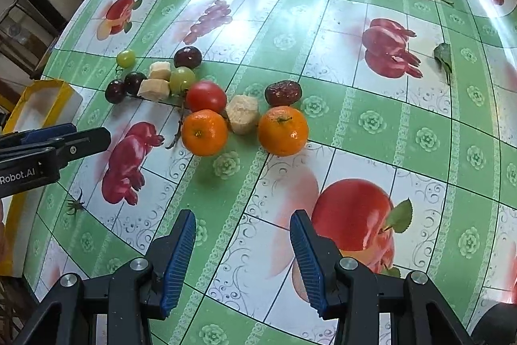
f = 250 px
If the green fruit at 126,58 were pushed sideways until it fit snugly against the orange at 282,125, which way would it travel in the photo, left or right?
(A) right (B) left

A

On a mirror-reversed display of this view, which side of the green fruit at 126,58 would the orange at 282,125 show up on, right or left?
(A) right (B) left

B

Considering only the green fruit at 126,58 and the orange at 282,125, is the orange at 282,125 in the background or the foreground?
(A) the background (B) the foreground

B

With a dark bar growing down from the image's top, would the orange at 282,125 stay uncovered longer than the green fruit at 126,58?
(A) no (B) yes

B

